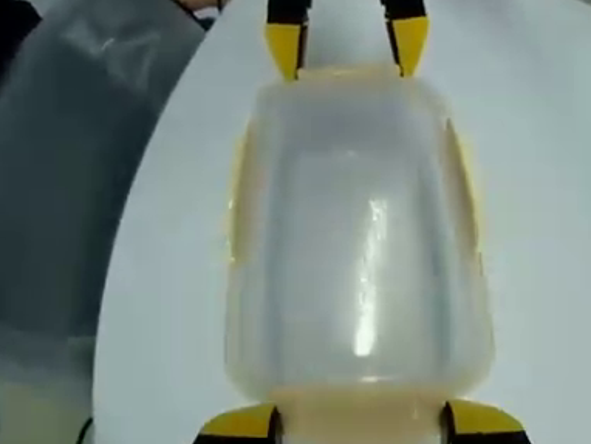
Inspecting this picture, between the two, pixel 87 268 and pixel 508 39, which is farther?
pixel 508 39

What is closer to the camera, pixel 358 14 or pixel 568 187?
pixel 568 187

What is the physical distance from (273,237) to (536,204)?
19.6cm

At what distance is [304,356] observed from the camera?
0.563 feet

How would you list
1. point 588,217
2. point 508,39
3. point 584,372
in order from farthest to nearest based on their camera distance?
1. point 508,39
2. point 588,217
3. point 584,372

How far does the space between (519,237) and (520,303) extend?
4.9cm

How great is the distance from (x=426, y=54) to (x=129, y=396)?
40.5 centimetres

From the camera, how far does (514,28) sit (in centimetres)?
30.8

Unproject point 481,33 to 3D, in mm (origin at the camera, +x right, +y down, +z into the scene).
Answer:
(211, -239, 304)

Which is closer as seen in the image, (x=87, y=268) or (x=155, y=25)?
(x=87, y=268)

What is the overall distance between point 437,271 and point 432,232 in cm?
2.7

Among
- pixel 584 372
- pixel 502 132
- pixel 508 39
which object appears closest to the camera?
pixel 584 372

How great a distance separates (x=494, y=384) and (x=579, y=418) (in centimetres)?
7.8

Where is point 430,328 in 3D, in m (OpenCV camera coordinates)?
(0.075, 0.060, 0.166)

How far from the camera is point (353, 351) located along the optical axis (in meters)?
0.166

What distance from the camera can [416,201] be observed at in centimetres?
20.7

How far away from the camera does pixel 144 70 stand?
32.3 cm

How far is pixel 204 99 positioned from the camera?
307 millimetres

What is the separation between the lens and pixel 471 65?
27.6cm

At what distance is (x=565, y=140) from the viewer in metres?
0.220

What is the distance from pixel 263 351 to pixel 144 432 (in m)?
0.117

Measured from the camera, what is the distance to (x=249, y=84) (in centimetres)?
30.4

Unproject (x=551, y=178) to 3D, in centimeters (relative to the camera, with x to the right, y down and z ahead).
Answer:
(20.4, -4.1, 20.6)
